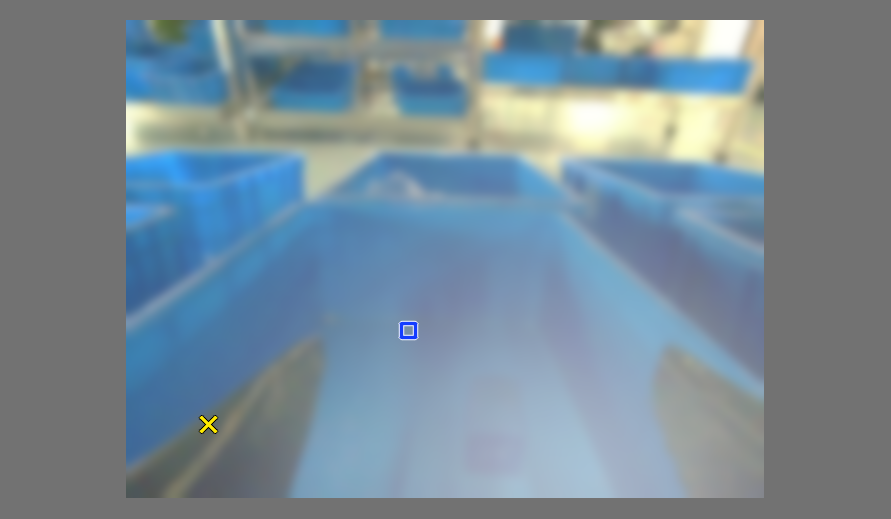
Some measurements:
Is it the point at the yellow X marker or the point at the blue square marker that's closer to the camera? point at the yellow X marker
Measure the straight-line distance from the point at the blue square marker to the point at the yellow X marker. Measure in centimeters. 44.9
